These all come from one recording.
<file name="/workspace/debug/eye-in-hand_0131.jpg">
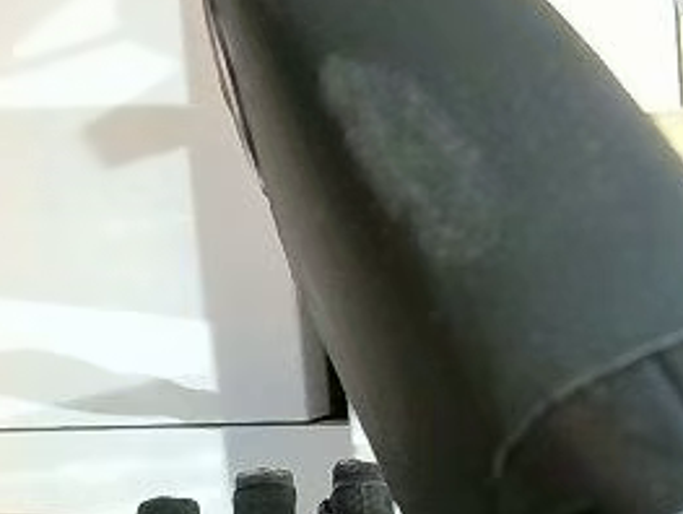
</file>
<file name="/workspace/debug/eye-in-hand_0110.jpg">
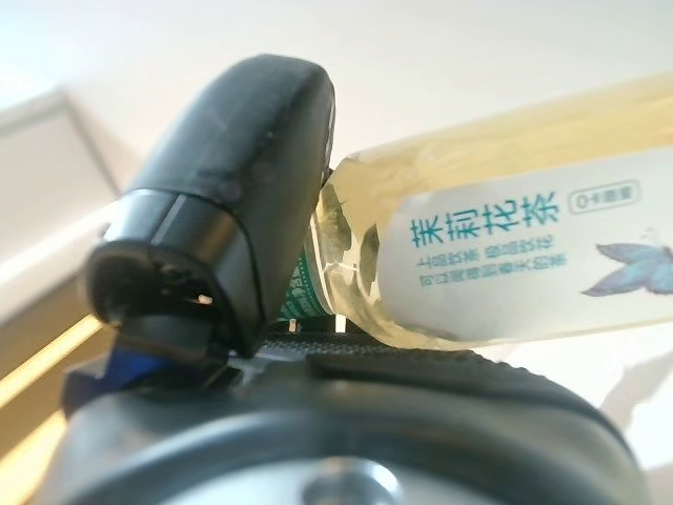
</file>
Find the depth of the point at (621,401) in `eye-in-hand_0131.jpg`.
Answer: I'd estimate 0.045 metres.
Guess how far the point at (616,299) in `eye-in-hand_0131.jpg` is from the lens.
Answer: Approximately 0.048 metres.
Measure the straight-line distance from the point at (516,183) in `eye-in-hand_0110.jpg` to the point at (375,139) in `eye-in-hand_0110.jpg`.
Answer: Around 0.220 metres, point to point.
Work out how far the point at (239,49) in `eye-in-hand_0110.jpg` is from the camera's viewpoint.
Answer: The depth is 0.300 metres.
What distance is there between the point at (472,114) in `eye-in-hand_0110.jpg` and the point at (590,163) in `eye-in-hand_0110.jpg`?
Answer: About 0.182 metres apart.
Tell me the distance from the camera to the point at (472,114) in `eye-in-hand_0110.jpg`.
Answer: About 0.227 metres.
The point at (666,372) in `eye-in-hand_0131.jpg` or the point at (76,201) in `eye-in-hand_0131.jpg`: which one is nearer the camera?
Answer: The point at (666,372) in `eye-in-hand_0131.jpg`, by the look of it.
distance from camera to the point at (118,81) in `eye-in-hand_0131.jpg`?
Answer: Somewhere near 0.311 metres.
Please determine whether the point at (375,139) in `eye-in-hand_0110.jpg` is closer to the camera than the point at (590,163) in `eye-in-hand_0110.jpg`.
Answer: no
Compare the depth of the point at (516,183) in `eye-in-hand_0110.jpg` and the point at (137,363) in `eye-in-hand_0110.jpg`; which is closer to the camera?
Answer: The point at (137,363) in `eye-in-hand_0110.jpg` is the nearer one.
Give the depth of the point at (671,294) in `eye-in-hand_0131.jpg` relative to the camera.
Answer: About 0.048 metres.
